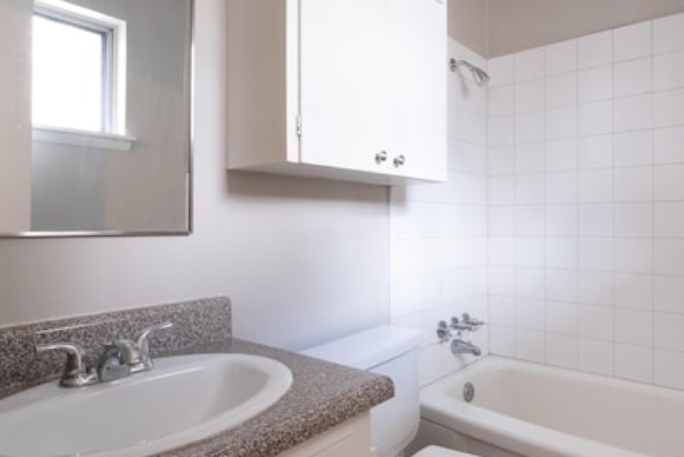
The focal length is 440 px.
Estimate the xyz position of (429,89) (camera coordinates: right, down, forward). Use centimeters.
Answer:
(30, -48, 147)

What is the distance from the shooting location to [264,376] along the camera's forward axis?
36.4 inches

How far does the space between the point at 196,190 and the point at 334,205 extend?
1.63 feet

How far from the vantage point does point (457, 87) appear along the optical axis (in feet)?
6.97

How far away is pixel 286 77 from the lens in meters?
1.08

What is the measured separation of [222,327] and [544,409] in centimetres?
163

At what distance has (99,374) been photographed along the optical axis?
0.92 meters

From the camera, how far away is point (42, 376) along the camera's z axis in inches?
38.0

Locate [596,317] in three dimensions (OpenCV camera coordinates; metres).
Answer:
(1.20, 0.42, 1.94)

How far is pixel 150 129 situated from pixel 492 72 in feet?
5.96

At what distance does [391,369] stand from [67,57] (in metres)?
1.18

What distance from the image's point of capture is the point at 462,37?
7.11ft

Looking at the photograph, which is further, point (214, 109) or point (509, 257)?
point (509, 257)

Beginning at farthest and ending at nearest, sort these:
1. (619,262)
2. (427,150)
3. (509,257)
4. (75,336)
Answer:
(509,257) > (619,262) > (427,150) > (75,336)

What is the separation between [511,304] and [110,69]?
1969mm

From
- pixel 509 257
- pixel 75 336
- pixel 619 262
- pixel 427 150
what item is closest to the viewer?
pixel 75 336

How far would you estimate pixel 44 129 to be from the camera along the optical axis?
1.02m

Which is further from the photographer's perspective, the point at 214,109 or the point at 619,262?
the point at 619,262

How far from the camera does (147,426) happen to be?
93cm

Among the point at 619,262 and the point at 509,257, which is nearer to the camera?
the point at 619,262

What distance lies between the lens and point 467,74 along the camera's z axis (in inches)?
86.1

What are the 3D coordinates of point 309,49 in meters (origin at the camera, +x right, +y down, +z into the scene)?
(-0.07, -0.44, 1.10)

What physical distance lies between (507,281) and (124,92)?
1.88 m
